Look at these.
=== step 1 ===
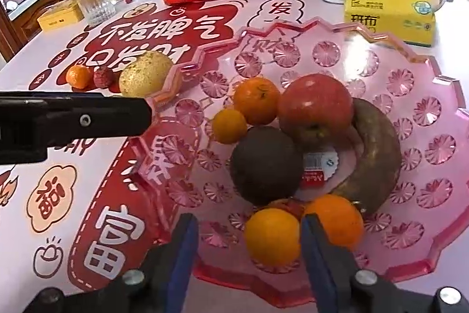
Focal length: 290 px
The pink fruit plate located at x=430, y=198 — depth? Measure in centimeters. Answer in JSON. {"estimate_cm": 17.5}
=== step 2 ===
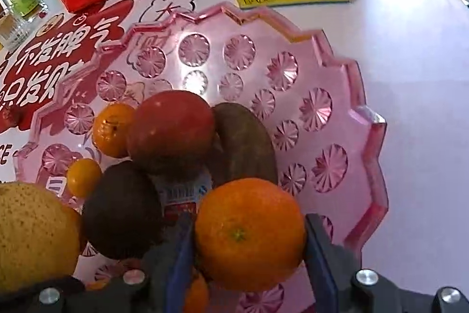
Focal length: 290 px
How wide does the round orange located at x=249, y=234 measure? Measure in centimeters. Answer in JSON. {"estimate_cm": 4.1}
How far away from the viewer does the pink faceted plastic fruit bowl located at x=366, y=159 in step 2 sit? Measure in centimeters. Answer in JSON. {"estimate_cm": 14.2}
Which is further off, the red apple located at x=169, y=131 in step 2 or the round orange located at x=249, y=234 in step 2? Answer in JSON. {"estimate": "red apple"}
